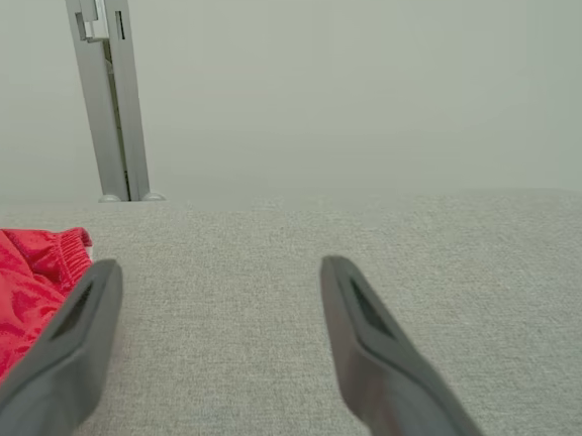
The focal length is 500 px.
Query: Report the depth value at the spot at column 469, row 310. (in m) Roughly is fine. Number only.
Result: 0.32
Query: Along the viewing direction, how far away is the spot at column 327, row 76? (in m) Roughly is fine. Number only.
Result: 0.70
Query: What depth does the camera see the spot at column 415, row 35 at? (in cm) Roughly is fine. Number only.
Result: 68
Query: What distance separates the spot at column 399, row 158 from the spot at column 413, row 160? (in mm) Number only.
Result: 21
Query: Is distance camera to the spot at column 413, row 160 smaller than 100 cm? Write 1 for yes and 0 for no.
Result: 1
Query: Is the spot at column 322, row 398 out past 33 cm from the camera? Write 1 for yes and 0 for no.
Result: 0
